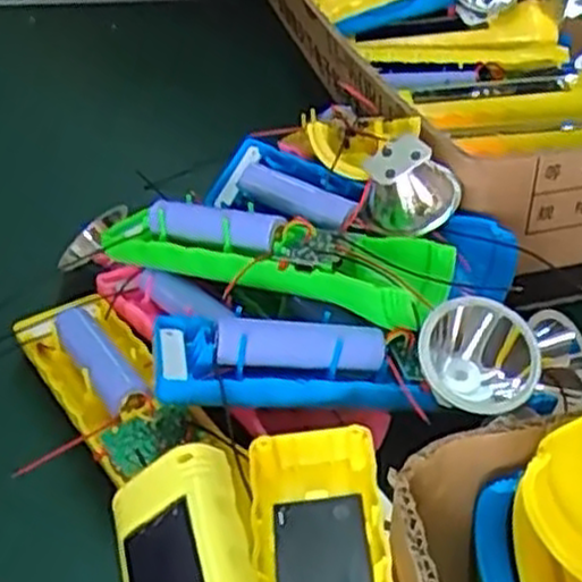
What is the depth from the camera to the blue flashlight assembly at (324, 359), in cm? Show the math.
Edge pixels: (154, 355), (541, 355)
Real span across the line of sight ≈ 14.5 cm
Apparent span = 541 − 154 = 387 px
Focal length ≈ 860 px
Distance = focal length × real span / apparent span = 860 × 14.5 / 387 = 32.2 cm
